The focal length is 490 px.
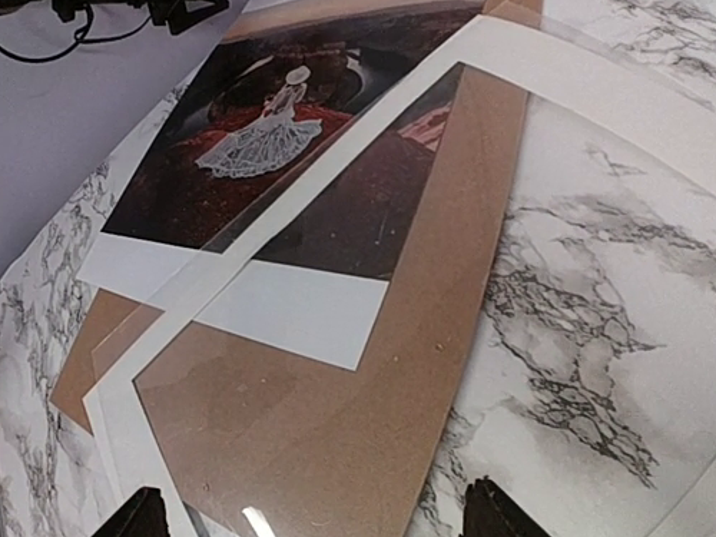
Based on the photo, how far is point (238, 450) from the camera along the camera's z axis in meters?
0.242

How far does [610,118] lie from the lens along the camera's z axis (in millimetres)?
242

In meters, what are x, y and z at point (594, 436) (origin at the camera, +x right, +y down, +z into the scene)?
(0.097, 0.067, 0.177)

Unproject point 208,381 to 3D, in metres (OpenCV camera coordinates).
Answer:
(-0.086, 0.066, 0.272)

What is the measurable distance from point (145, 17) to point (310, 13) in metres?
0.191

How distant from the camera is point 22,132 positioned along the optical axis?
457 millimetres

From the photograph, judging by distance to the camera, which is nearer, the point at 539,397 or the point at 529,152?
the point at 539,397

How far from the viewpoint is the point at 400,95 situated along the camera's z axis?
1.044 feet

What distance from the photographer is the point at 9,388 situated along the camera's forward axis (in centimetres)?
37.8

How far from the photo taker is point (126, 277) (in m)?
0.360

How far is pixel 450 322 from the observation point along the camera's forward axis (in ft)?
0.747

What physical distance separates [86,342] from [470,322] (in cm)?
29.2

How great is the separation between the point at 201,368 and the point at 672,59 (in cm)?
34.1

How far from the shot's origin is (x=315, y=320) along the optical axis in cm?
26.1

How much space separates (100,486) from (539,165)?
331 mm

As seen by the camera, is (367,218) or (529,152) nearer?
(529,152)

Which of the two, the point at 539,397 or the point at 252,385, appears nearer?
the point at 539,397

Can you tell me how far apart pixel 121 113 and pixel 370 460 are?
0.492 metres

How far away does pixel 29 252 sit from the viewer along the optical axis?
48.9 centimetres

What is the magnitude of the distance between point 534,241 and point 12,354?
474mm

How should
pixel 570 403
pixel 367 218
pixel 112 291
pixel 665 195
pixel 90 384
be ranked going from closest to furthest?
pixel 570 403, pixel 665 195, pixel 367 218, pixel 90 384, pixel 112 291

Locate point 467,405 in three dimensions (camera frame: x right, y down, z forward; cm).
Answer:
(4.9, 6.0, 20.8)

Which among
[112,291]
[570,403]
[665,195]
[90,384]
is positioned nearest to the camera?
[570,403]
